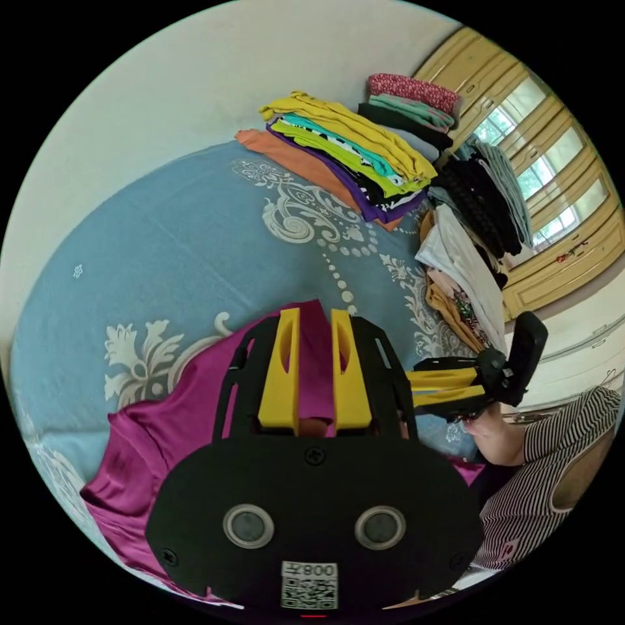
true distance the point at (290, 189) to the point at (307, 228) (m):
0.134
depth to the point at (162, 269) (m):
0.219
measured distance the point at (415, 278) to the point at (245, 381) (m):
0.459
point-to-point distance the point at (190, 262)–the point at (162, 269) (m):
0.048
distance camera to the point at (245, 446) (m):
0.048
the point at (307, 228) camera distance (m):
0.344
